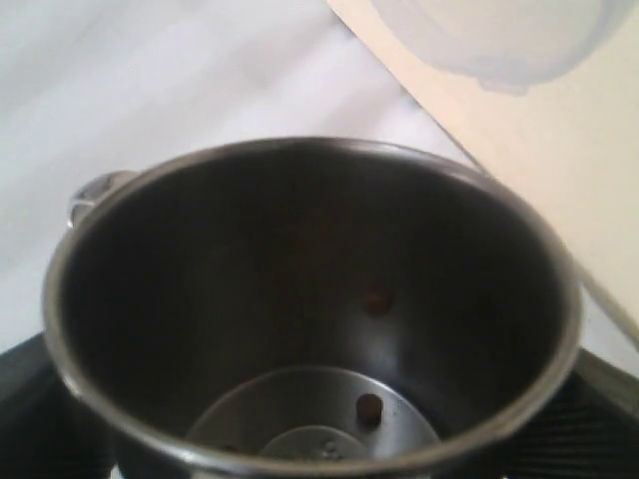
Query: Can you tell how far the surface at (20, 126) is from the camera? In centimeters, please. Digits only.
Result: 47.8
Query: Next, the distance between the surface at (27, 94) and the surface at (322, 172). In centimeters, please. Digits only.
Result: 48.2
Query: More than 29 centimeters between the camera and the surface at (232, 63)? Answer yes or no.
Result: yes
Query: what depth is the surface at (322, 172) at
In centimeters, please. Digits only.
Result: 11.7
